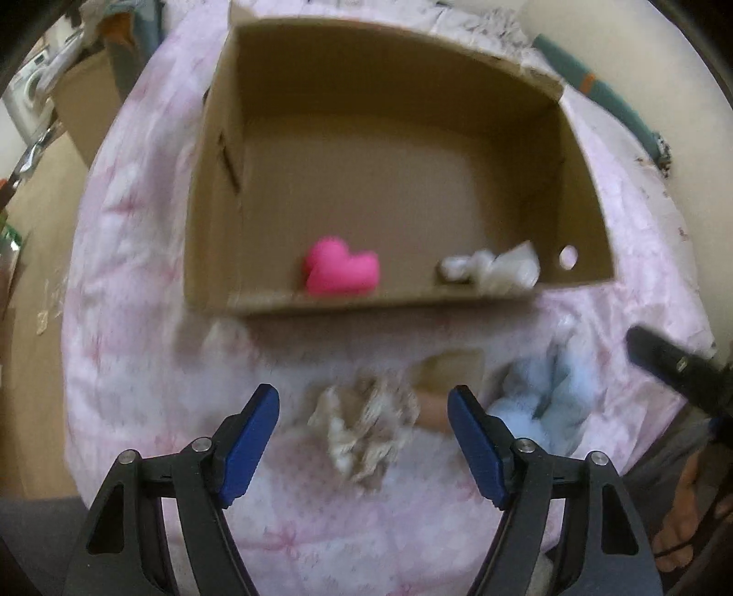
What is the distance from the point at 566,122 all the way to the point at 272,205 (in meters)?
0.27

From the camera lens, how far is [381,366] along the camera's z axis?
180mm

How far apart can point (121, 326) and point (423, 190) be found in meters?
0.26

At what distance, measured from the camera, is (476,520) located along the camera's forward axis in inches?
5.82

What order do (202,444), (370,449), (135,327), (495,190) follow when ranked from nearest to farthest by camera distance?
(202,444)
(370,449)
(135,327)
(495,190)

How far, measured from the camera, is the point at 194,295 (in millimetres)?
88

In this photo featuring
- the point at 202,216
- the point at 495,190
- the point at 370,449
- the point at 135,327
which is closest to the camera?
the point at 202,216

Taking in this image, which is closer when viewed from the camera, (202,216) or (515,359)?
(202,216)

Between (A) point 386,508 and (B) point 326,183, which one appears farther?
(B) point 326,183

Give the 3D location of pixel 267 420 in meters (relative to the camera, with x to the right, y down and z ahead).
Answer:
(-0.038, 0.042, 0.100)

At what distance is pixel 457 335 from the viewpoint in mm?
196

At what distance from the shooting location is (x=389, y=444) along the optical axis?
0.423 ft

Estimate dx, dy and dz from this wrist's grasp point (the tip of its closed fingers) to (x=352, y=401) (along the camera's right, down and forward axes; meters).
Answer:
(-0.006, 0.011, 0.008)

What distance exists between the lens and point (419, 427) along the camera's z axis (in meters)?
0.17

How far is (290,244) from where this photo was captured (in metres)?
0.19

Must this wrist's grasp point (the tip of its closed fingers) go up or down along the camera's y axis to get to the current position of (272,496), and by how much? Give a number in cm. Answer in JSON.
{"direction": "down", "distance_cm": 7.6}

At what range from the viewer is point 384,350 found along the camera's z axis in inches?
7.22

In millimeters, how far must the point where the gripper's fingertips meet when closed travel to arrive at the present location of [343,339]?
54

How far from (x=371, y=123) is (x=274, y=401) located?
0.24 meters

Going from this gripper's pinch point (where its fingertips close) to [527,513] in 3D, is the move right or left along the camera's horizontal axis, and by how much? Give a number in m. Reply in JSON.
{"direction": "right", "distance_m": 0.039}

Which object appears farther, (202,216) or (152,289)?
(152,289)

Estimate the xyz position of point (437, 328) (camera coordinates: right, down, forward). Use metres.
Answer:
(0.052, 0.012, 0.195)

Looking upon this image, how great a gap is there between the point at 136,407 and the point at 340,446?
14.0cm

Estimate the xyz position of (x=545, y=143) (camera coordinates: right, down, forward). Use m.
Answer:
(0.178, -0.165, 0.196)

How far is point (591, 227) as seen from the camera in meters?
0.17

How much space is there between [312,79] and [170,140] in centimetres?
16.1

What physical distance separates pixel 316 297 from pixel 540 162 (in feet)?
0.87
